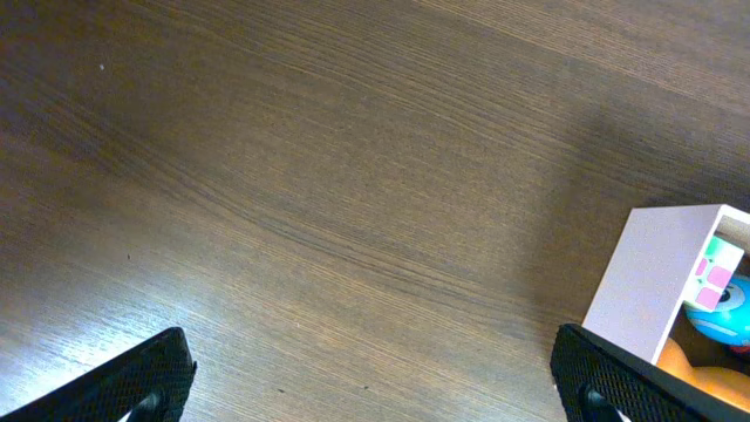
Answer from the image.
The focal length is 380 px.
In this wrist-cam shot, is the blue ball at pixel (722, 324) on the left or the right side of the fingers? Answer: right
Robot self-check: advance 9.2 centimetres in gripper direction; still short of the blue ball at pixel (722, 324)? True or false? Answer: true
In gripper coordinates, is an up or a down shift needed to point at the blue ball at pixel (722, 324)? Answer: down
